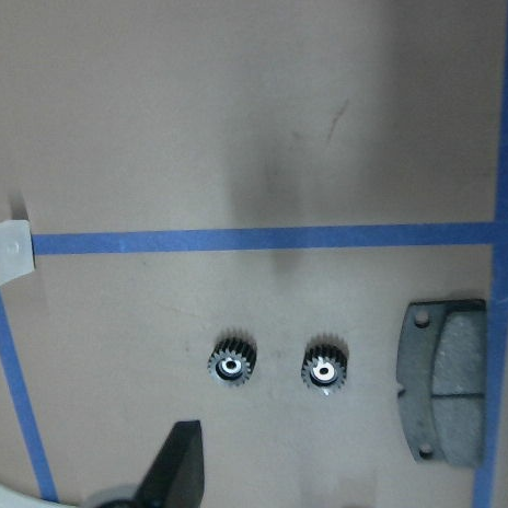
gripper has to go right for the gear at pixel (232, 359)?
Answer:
no
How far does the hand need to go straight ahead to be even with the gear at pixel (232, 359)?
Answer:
approximately 7.6 cm
